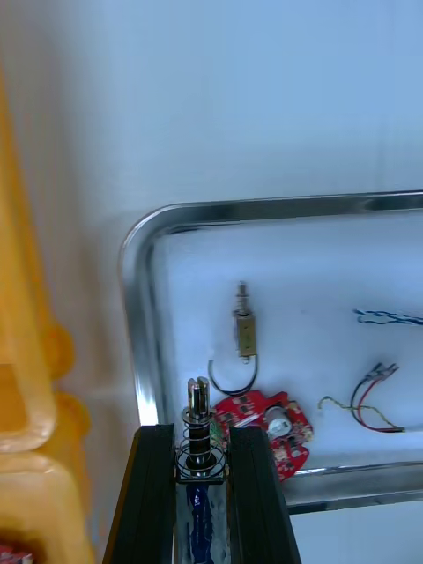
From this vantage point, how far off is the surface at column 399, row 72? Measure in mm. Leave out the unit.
213

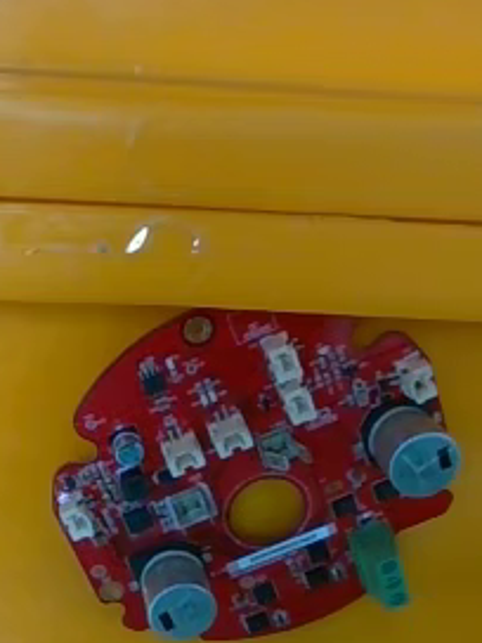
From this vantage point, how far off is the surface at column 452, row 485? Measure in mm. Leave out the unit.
234

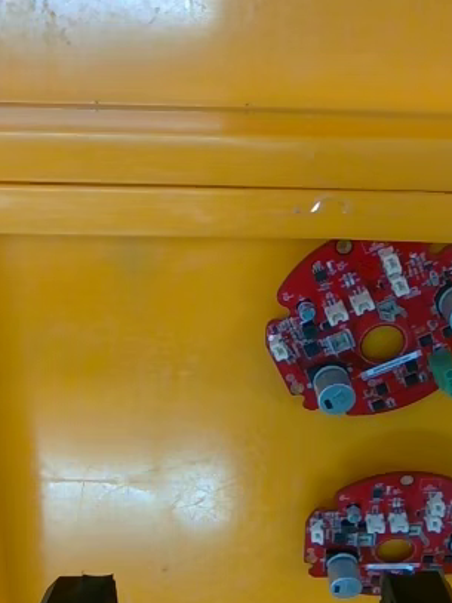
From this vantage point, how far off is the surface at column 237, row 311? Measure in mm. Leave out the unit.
253

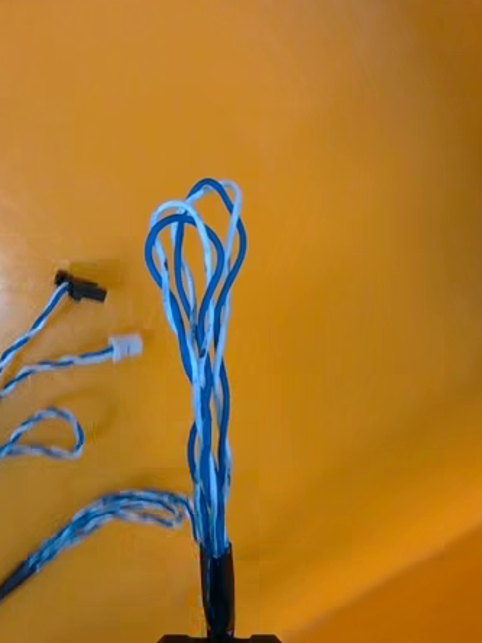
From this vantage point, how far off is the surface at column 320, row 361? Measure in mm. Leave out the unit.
163

